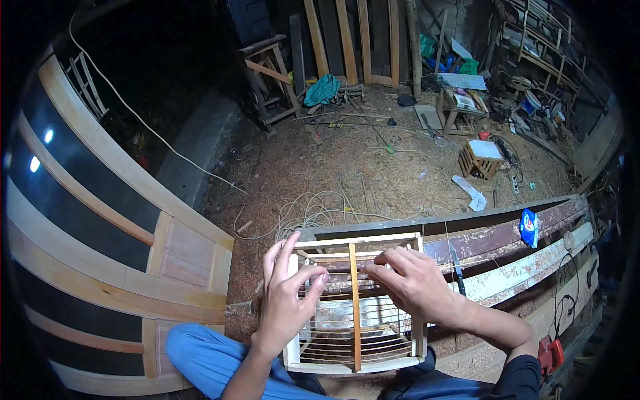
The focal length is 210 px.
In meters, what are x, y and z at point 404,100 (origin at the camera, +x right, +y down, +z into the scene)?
(0.888, -1.096, 1.862)

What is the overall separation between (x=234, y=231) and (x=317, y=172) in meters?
0.782

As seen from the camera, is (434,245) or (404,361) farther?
(434,245)

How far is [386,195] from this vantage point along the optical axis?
137.9cm

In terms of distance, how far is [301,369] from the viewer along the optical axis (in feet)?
0.783

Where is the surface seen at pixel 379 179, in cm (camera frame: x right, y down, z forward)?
(42.5, -17.3, 144.4)

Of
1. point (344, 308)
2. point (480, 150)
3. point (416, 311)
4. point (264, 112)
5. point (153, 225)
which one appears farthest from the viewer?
point (264, 112)

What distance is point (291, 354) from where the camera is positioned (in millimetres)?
262

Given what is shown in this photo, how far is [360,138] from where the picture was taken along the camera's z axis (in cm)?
167.2

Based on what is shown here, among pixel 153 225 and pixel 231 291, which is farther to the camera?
pixel 231 291

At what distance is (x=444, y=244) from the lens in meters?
0.616

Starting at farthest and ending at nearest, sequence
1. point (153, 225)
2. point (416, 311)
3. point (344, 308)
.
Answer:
point (153, 225) → point (344, 308) → point (416, 311)

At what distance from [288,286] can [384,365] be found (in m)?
0.196

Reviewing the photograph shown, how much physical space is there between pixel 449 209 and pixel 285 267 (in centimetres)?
136.0

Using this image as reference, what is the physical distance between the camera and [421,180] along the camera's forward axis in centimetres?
139.1

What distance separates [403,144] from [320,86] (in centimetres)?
105.0

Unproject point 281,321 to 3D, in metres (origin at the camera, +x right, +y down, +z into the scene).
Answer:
(-0.052, 0.156, 0.233)

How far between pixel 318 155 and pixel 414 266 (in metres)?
1.504

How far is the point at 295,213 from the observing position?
1416 millimetres

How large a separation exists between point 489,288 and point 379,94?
2111 millimetres

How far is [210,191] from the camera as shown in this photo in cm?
174.4

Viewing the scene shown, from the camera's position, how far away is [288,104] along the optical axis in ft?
6.701

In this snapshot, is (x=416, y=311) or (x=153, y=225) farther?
(x=153, y=225)
